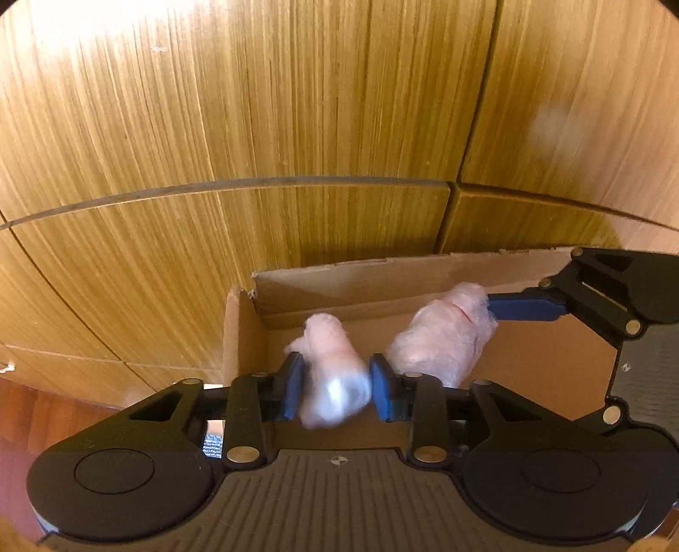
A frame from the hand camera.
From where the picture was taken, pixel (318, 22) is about 9.0 centimeters away.
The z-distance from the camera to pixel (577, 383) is 15.3 centimeters.
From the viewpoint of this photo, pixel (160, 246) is 16.9 centimeters away.
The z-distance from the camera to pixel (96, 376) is 31.0 centimeters.
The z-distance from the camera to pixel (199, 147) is 12.7 centimeters.
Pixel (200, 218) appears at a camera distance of 15.9 centimeters.
